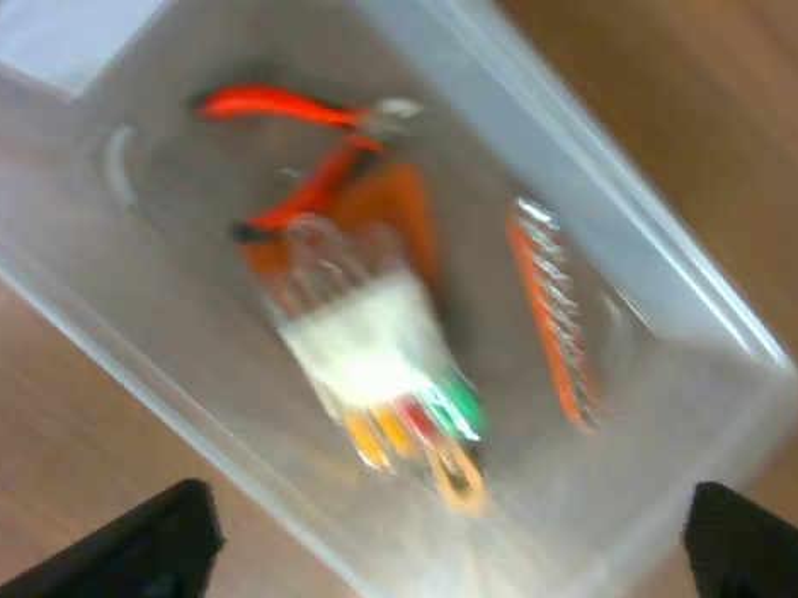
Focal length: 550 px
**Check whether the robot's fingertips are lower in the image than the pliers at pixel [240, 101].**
Yes

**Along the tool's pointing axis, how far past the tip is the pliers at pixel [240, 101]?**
~21.8 centimeters

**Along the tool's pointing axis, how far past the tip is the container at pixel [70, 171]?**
~21.3 centimeters

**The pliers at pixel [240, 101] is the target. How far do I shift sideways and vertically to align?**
Left 10.3 centimeters and up 5.0 centimeters

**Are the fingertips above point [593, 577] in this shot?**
Yes

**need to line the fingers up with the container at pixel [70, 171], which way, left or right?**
Left

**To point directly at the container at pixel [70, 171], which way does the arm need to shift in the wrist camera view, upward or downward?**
Up

